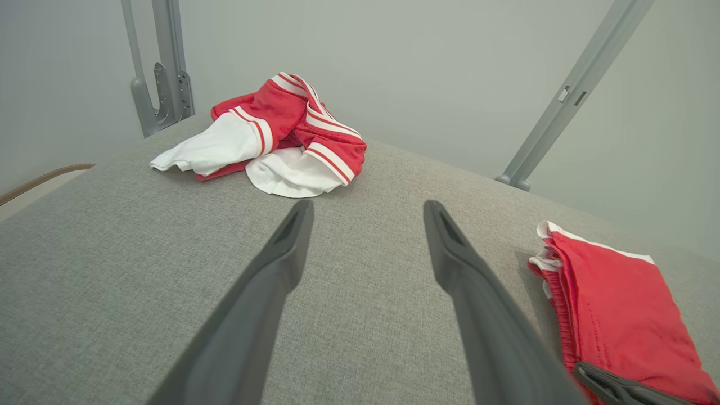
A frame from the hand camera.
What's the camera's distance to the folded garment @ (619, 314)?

0.212 m, roughly.

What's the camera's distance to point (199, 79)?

0.732 m, roughly.

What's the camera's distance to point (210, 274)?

0.205 m, roughly.

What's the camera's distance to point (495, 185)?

0.425 m, roughly.

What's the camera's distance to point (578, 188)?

0.702 m, roughly.

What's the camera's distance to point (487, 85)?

0.607 m, roughly.

